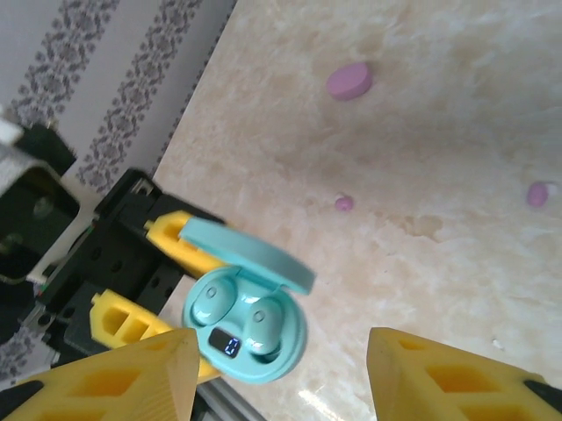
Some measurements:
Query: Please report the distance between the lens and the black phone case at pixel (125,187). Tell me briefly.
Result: I don't see a black phone case.
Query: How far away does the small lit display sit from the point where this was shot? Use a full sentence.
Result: Looking through the camera, the small lit display is about 13.9 cm away.
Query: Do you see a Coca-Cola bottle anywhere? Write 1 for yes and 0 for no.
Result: 0
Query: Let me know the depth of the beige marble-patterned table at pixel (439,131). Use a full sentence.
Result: The distance between the camera and the beige marble-patterned table at pixel (439,131) comes out to 39.3 cm.
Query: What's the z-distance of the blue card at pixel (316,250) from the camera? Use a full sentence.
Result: I can't answer that: there isn't a blue card in the photo.
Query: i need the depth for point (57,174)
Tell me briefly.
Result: The picture puts point (57,174) at a depth of 14.8 cm.
